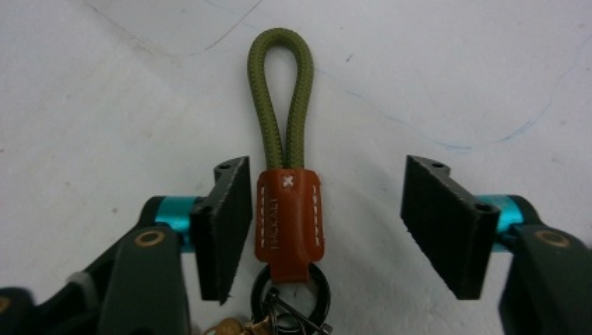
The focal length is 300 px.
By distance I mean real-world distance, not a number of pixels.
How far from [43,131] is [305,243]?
0.441ft

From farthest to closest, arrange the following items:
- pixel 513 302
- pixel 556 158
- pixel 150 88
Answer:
pixel 150 88
pixel 556 158
pixel 513 302

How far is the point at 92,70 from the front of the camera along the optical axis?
0.15 meters

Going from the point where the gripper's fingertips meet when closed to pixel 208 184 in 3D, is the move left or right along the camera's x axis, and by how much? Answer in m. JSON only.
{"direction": "left", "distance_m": 0.045}

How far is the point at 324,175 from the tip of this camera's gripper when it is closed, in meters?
0.01

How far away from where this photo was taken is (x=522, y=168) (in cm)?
11.4

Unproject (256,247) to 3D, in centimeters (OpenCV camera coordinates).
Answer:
(-1.4, 2.9, 10.7)

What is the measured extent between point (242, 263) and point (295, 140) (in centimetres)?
5.2

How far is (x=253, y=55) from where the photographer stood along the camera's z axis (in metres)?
0.13

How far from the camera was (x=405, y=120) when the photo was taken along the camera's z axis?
0.407 ft

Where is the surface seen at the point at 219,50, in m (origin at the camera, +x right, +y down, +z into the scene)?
(-0.036, -0.055, 0.143)

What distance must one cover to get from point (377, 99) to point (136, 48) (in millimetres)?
119

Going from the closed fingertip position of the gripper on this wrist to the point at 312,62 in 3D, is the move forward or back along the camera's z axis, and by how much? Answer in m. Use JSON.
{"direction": "forward", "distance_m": 0.020}

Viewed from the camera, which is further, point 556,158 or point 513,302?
point 556,158

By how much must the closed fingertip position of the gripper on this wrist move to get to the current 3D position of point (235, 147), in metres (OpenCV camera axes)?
(-0.035, -0.015, 0.017)

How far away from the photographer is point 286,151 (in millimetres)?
122

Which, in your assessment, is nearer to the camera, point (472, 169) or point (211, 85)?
point (472, 169)

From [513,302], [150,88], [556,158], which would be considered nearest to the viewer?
[513,302]

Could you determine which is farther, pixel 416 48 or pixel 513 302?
pixel 416 48

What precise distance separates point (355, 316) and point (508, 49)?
0.412ft

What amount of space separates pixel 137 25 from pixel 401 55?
13.0cm

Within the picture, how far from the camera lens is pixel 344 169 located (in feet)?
0.40

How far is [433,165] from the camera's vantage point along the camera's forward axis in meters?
0.09

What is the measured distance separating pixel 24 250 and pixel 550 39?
0.782 ft

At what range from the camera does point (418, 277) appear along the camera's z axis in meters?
0.11

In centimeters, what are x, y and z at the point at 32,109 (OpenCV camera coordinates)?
(-12.7, -2.8, 14.6)

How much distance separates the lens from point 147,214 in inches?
2.89
